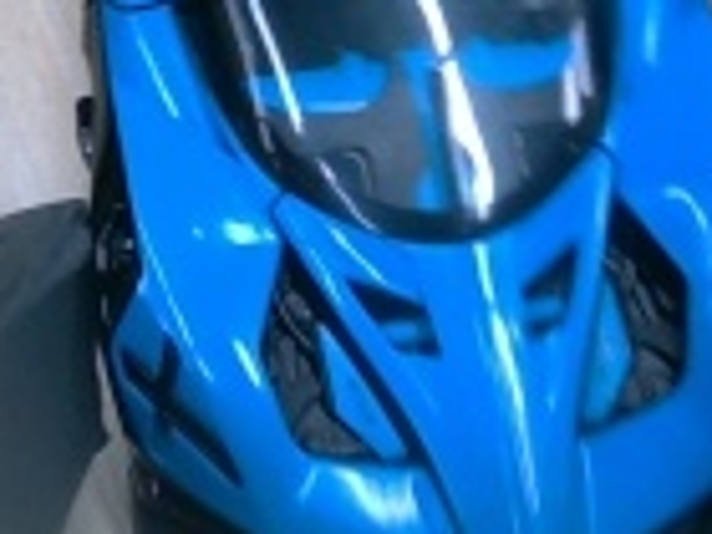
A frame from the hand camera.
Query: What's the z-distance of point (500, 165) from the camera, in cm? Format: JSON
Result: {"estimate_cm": 8.5}
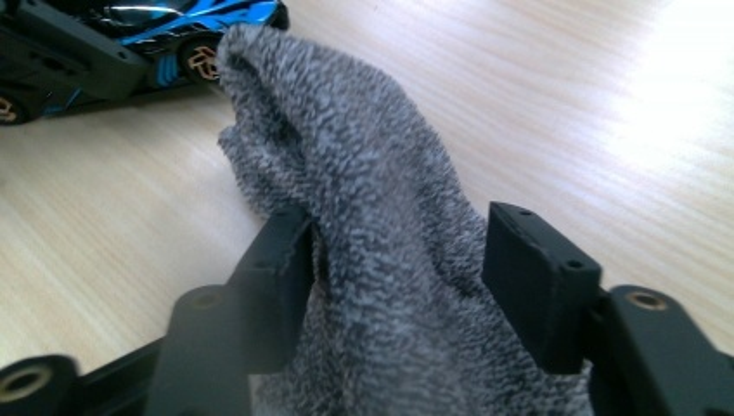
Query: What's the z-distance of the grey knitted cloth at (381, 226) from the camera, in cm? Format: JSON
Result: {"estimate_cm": 8.5}
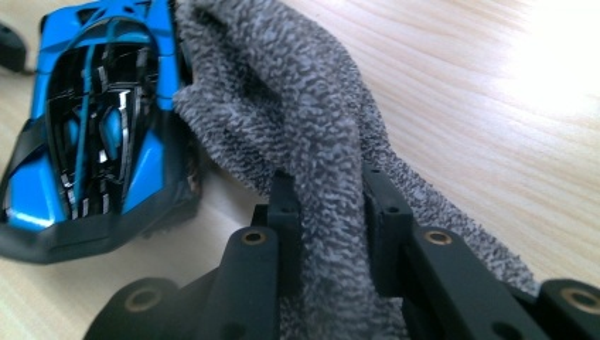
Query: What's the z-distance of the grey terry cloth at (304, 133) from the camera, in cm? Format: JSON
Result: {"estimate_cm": 8.0}
